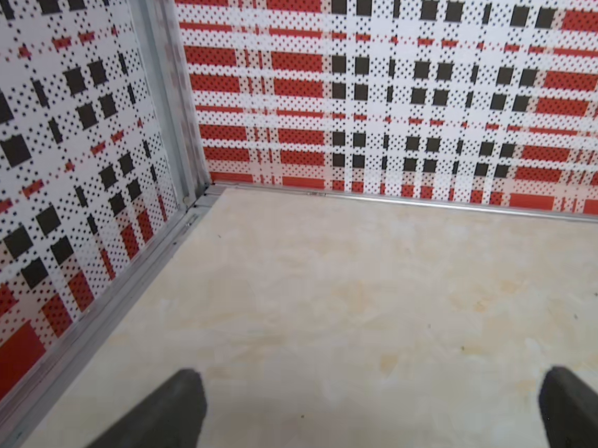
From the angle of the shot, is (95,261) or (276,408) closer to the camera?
(276,408)

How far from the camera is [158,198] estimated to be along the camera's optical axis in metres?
0.556

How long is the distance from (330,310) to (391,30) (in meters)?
0.326

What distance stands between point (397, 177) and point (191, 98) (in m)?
0.322

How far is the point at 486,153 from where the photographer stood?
0.478 m

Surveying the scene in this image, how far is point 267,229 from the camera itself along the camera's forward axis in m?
0.468

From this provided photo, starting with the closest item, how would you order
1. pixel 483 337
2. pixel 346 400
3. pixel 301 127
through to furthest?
pixel 346 400 → pixel 483 337 → pixel 301 127

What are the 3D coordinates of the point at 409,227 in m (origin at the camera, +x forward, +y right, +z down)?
(0.448, 0.148, 0.005)

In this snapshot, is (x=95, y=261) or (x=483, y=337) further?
(x=95, y=261)

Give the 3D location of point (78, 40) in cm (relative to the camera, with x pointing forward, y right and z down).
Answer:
(38.2, -21.1, -17.1)

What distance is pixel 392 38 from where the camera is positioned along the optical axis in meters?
0.419

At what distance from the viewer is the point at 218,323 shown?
0.363 meters

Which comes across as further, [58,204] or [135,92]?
[135,92]

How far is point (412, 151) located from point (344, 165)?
4.27 inches

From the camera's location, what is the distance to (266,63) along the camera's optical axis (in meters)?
0.480

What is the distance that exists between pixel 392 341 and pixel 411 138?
0.290m

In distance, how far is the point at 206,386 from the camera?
31.4 cm

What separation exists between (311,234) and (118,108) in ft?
0.866

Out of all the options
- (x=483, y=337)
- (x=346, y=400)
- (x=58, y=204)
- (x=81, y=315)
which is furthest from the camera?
(x=81, y=315)

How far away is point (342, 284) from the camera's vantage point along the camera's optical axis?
38.3 centimetres

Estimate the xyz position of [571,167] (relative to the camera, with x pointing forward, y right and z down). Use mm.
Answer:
(454, 409, -78)

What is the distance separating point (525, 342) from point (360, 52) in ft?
1.206

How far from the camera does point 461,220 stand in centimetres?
45.2
